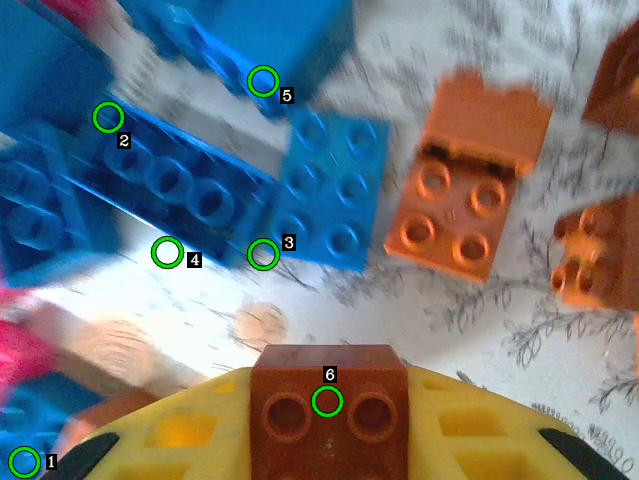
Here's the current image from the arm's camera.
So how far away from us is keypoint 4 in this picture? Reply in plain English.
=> From the viewpoint of this photo, keypoint 4 is 0.144 meters away.
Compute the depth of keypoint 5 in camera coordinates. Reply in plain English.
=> The picture puts keypoint 5 at a depth of 0.118 meters.
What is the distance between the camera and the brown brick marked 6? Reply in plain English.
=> The brown brick marked 6 has a depth from the camera of 0.077 meters.
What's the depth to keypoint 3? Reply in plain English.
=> The range from the camera to keypoint 3 is 0.141 meters.
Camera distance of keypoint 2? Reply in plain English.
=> Seen from the camera, keypoint 2 lies at a depth of 0.128 meters.
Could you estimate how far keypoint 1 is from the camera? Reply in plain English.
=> Seen from the camera, keypoint 1 lies at a depth of 0.121 meters.
